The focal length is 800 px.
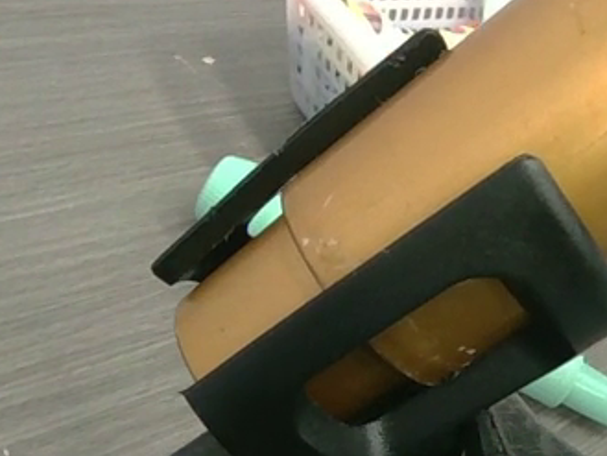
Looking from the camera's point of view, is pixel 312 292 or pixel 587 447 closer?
pixel 312 292

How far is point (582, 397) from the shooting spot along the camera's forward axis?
0.37 meters

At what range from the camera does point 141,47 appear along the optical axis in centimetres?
51.1

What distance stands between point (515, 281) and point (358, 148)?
0.080 feet

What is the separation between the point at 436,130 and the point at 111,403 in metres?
0.27

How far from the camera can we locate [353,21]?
1.268 ft

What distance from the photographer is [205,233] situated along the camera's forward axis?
0.10 m

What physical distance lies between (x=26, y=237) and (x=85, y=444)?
0.364 ft

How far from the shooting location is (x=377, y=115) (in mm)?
92

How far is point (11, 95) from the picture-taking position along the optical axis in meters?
0.45

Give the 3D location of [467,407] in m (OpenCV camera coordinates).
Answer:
(0.018, 0.020, 0.085)

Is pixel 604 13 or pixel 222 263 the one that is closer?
pixel 604 13

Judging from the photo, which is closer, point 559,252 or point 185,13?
point 559,252

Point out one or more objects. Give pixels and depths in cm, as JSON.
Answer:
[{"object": "green microphone", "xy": [587, 390], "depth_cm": 36.6}]

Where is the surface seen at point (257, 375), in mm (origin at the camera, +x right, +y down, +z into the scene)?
(-5, 16, 85)

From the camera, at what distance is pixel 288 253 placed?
0.09 m

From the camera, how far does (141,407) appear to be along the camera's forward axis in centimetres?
32.8
